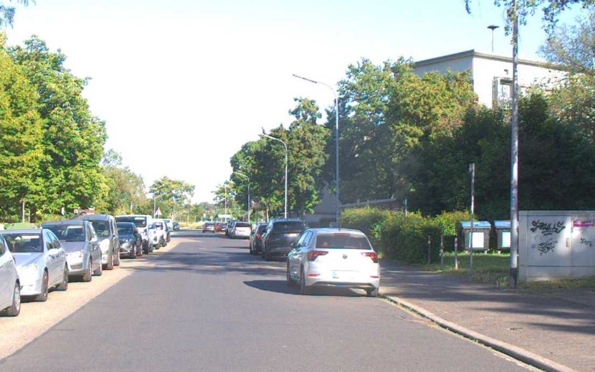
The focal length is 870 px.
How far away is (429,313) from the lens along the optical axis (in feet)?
52.0

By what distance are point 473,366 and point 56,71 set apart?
44.6 metres

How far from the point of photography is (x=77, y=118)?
48.8 metres

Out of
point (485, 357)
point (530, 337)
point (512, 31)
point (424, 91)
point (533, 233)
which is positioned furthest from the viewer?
point (424, 91)

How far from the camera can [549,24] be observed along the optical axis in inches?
746

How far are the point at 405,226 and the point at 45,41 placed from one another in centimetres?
2672

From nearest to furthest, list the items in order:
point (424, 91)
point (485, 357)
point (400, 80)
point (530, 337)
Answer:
1. point (485, 357)
2. point (530, 337)
3. point (424, 91)
4. point (400, 80)

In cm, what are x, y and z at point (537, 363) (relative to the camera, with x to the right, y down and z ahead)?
(286, 202, 1055)

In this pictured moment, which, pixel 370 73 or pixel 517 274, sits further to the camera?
pixel 370 73

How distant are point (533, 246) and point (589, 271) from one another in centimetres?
143

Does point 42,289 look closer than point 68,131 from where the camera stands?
Yes

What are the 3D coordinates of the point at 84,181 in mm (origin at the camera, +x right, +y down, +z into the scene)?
(-11854, -248, 47622)

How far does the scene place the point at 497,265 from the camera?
79.6 feet

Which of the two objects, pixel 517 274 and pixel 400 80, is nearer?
pixel 517 274

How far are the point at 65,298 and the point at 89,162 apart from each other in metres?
32.2

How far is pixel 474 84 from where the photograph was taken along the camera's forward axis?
81.9 m

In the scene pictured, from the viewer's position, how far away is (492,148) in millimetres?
42440

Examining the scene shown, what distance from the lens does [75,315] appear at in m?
14.2

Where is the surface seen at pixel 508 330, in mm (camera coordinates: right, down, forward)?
(3120, 2050, 13096)

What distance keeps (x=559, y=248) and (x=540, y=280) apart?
2.69ft

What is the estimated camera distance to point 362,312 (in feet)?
50.7

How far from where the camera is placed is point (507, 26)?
18495 mm

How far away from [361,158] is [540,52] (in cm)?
1848
